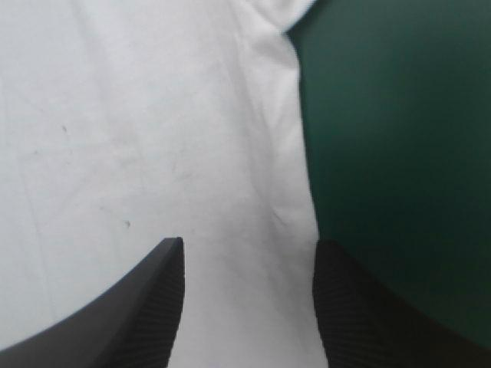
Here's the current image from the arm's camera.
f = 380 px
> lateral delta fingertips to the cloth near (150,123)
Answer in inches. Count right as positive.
-1.6
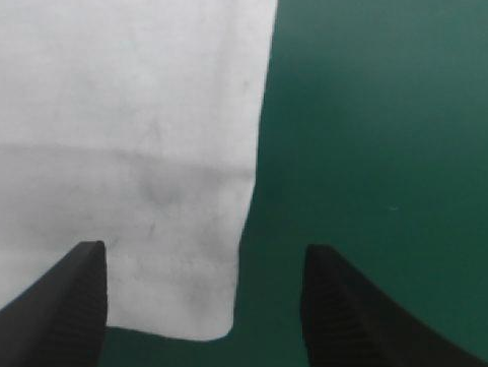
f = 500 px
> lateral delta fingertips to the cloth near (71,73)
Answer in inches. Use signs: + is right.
-1.3
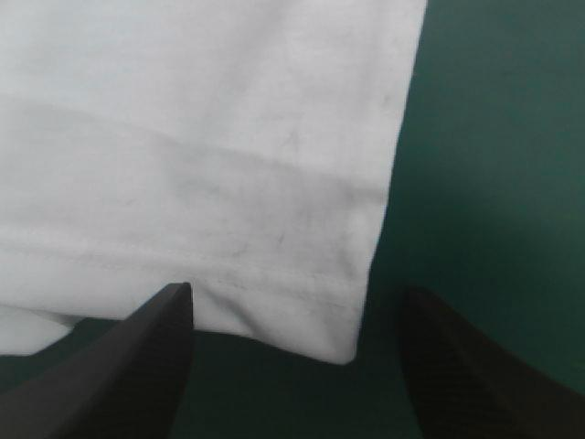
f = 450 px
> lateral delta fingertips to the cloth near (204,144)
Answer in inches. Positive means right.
-1.0
